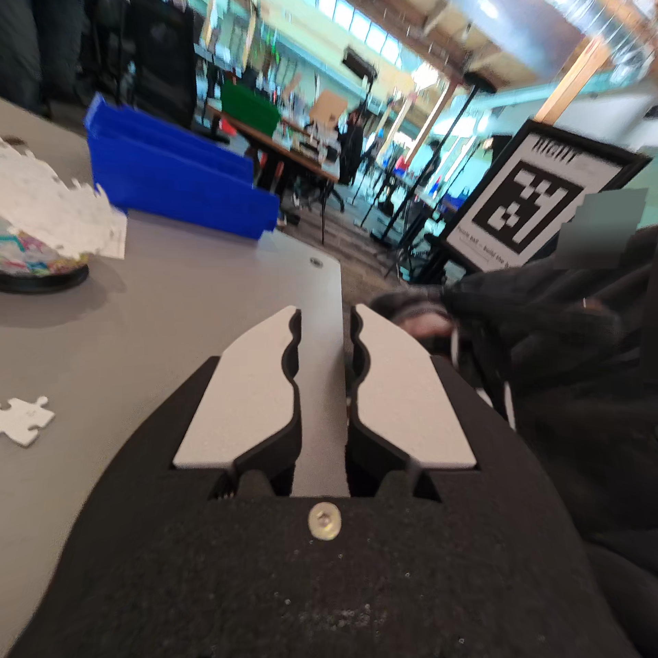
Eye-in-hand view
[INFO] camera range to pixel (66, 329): 26 centimeters
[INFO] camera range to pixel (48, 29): 183 centimeters
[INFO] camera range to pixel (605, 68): 316 centimeters
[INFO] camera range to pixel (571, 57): 337 centimeters
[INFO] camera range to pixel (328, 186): 269 centimeters
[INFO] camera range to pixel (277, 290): 47 centimeters
